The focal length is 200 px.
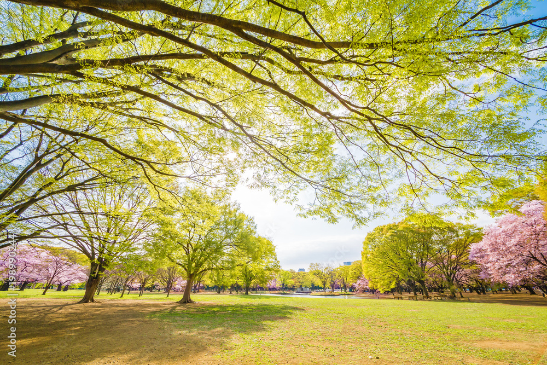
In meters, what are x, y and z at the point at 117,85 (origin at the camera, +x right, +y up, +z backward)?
(-2.69, 1.68, -3.52)

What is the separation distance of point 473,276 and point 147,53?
141 feet

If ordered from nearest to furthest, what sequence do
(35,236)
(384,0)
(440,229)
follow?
(384,0), (35,236), (440,229)

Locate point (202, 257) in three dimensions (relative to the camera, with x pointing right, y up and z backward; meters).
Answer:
(-5.39, -5.70, -15.53)

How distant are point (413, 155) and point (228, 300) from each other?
21642 millimetres

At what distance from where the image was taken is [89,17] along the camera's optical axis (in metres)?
4.17

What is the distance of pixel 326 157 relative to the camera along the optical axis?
4.89m

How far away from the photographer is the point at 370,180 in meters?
4.78

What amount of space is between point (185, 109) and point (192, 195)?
4058 millimetres

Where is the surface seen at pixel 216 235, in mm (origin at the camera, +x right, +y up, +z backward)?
(-4344, -3991, -15508)

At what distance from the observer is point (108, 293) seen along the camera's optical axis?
4041 centimetres

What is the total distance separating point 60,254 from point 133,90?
1036 inches

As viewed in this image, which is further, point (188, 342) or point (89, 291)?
point (89, 291)

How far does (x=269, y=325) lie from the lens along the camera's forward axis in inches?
272

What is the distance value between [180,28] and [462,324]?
1188 centimetres

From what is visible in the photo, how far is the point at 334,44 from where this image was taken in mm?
3125

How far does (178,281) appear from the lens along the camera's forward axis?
156ft

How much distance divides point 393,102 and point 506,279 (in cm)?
2683

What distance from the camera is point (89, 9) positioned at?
104 inches

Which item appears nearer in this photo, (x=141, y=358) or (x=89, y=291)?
(x=141, y=358)

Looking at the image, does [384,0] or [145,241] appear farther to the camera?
[145,241]

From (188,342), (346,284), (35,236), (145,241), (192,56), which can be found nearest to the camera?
(192,56)

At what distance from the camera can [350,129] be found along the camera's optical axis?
467 cm
